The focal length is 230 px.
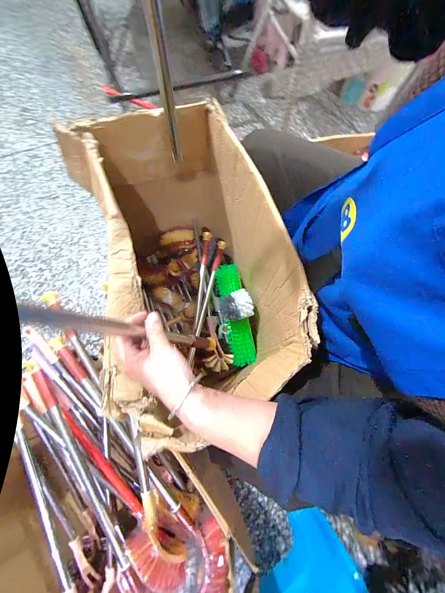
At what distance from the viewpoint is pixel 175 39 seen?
1.138 metres

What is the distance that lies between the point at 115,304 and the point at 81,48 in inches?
65.55

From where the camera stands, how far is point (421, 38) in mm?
236

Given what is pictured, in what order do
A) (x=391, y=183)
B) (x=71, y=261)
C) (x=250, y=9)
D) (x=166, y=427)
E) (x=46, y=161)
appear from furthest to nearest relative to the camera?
(x=250, y=9)
(x=46, y=161)
(x=71, y=261)
(x=166, y=427)
(x=391, y=183)

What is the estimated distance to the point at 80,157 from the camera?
1.367ft

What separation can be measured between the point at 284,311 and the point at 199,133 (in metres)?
0.407

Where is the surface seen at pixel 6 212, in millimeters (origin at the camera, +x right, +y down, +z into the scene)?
(-868, -338, 938)

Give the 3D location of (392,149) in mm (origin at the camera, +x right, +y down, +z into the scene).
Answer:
(138, -120, 189)

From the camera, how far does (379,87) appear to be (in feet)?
3.493

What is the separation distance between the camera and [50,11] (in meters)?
1.307

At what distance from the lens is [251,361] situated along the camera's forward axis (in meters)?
0.644

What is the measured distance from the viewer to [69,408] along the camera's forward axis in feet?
1.724

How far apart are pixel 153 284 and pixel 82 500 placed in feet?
1.942

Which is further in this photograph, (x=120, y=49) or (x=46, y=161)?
(x=120, y=49)

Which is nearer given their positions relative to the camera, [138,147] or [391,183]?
[391,183]

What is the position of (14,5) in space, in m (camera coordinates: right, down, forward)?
(-1.198, -1.677, 1.344)

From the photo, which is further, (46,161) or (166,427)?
(46,161)

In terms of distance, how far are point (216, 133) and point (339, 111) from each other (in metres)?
1.064

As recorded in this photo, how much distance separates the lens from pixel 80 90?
1.142m

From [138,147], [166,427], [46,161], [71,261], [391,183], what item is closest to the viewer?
[391,183]

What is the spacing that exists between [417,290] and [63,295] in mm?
975

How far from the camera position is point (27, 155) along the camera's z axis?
1016 mm

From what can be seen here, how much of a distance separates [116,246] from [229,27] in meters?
1.587
